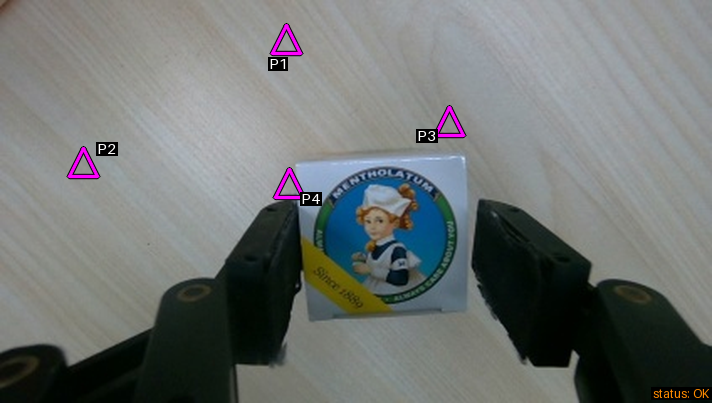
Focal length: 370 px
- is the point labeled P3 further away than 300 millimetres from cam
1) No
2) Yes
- 1
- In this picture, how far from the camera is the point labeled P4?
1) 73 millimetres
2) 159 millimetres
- 2
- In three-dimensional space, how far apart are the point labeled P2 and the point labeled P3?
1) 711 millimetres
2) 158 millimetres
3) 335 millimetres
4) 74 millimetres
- 2
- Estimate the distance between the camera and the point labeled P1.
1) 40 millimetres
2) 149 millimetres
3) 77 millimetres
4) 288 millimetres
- 2
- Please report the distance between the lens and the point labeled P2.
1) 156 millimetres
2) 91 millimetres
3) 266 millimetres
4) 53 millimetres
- 1
